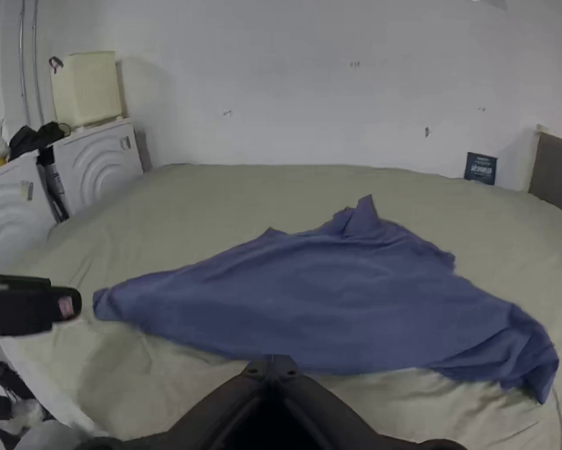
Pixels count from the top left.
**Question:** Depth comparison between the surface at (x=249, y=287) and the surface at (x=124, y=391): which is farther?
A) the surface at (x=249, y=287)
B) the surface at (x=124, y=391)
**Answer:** A

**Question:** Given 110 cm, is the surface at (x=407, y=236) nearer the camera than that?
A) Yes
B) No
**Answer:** A

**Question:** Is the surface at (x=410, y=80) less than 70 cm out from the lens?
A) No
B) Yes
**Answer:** A

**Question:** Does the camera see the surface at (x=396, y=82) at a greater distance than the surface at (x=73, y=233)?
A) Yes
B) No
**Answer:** A

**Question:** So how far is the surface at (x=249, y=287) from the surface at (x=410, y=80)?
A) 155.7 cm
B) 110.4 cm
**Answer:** B

